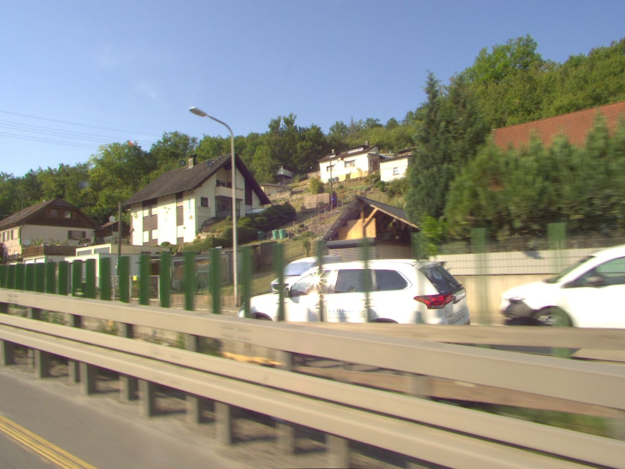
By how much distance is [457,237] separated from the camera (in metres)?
11.4

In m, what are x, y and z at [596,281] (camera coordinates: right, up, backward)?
(5.20, -0.82, -6.87)

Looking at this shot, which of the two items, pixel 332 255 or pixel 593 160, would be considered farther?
pixel 332 255

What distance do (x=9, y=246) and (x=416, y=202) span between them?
59042 millimetres

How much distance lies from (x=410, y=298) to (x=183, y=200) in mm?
40074

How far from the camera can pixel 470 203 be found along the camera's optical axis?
35.1ft

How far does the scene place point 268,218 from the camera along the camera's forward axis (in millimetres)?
41986

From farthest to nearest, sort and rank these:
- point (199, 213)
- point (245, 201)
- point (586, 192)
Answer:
point (245, 201), point (199, 213), point (586, 192)

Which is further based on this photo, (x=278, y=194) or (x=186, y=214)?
(x=278, y=194)

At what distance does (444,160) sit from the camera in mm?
16074

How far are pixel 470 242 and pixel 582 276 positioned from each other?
4432mm

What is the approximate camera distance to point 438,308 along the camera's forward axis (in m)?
5.54

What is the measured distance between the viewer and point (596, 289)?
6940mm

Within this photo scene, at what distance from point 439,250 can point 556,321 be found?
4.84m

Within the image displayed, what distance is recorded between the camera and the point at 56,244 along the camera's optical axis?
146ft

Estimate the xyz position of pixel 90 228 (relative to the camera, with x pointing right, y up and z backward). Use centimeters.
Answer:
(-3270, 83, -5750)

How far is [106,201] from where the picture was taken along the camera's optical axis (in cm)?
7797

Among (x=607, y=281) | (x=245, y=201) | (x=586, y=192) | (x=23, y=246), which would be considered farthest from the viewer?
(x=23, y=246)

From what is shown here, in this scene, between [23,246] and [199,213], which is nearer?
[199,213]

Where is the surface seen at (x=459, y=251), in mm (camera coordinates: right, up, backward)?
(4468, -497, -11478)

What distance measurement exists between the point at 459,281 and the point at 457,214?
581 cm

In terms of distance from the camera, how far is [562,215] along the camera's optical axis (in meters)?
9.70

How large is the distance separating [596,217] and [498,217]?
7.30 feet
